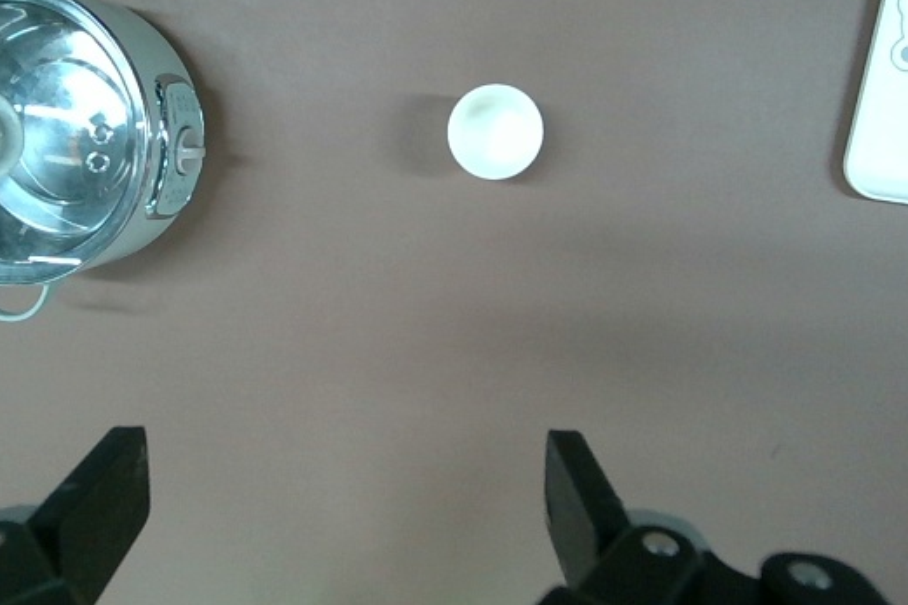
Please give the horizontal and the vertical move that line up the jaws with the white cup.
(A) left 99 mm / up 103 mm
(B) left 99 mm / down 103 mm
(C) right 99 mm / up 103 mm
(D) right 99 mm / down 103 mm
C
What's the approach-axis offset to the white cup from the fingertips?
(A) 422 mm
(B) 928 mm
A
